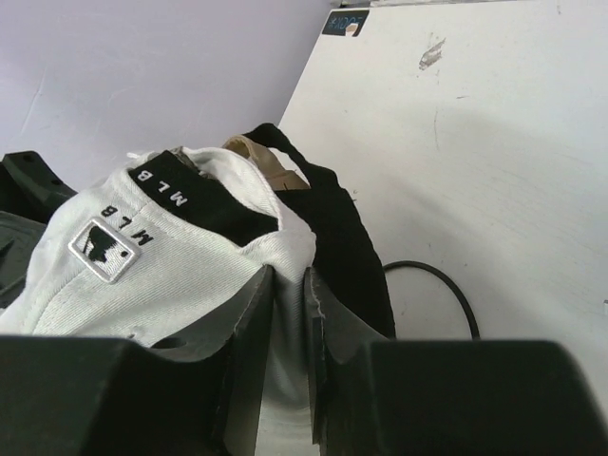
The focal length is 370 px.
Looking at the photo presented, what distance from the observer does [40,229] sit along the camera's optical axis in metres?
0.205

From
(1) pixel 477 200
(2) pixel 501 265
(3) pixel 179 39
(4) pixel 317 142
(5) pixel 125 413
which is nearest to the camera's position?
(5) pixel 125 413

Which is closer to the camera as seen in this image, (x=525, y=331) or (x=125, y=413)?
(x=125, y=413)

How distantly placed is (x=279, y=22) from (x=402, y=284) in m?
0.475

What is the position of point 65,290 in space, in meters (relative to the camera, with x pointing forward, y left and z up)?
(0.147, 0.096, -0.023)

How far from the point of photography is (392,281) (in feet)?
1.081

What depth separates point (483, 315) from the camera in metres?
0.256

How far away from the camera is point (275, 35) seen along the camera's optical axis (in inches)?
23.19

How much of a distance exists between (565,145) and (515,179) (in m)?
0.035

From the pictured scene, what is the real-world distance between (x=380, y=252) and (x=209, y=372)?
12.23 inches

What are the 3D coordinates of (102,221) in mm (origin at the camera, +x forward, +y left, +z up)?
(156, 86, 5)

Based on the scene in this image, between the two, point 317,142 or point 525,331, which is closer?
point 525,331

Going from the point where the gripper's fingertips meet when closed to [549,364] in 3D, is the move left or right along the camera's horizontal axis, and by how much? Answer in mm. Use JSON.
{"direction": "right", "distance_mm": 28}

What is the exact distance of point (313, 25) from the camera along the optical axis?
0.604 metres

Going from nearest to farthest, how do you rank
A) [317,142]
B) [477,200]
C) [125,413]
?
[125,413] → [477,200] → [317,142]

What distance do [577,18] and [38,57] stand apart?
0.597 m

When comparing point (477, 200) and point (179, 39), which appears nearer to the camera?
point (477, 200)

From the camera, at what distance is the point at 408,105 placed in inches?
14.60

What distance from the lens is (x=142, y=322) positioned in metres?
0.143

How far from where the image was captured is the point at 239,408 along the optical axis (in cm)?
7.3

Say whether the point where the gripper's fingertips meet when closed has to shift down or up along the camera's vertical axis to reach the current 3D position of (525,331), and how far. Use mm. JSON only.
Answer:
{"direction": "down", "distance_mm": 45}

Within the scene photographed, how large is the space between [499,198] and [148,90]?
1.674 feet

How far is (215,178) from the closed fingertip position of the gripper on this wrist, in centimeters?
6.5

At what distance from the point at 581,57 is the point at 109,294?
0.313m

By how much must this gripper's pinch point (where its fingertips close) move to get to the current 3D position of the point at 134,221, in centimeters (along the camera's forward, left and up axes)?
(0.7, 6.6, 2.2)

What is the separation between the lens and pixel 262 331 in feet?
0.350

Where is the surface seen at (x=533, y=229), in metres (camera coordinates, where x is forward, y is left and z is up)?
(0.242, -0.151, 0.003)
